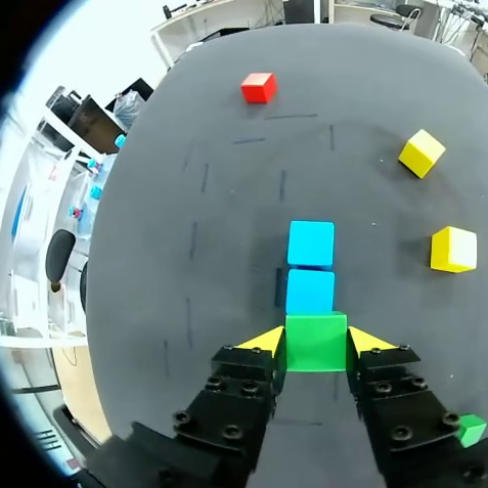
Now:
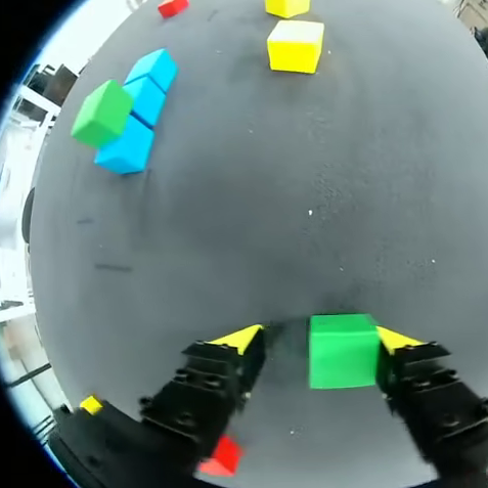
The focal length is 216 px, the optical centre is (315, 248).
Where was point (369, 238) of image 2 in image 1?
[473, 380]
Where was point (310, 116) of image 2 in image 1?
[455, 315]
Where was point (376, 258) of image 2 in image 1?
[474, 388]
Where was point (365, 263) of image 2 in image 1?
[469, 392]
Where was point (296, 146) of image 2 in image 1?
[447, 340]
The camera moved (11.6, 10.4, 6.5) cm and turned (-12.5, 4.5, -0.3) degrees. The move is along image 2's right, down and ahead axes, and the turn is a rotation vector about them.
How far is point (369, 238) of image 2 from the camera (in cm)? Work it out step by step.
Match in image 1: (473, 380)
Lens distortion: too large to triangulate
Depth ≈ 11.3 cm
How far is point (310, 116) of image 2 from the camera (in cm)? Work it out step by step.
Match in image 1: (455, 315)
Lens distortion: too large to triangulate
Depth ≈ 11.2 cm
